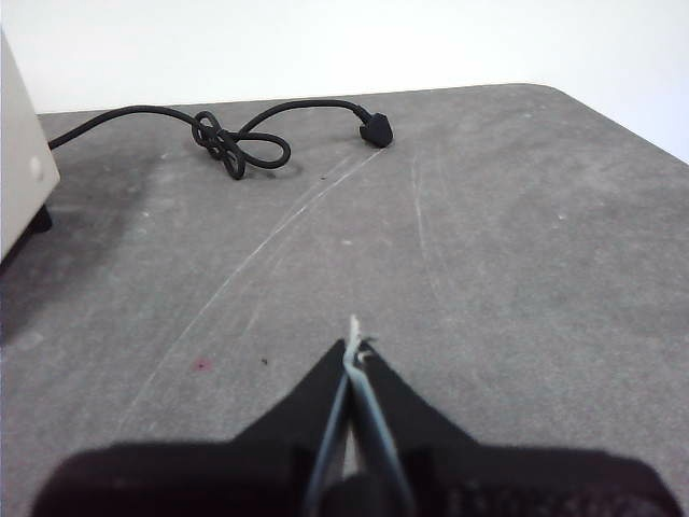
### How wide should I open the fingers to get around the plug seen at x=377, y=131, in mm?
Around 35 mm

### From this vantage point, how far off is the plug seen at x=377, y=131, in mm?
Around 550 mm

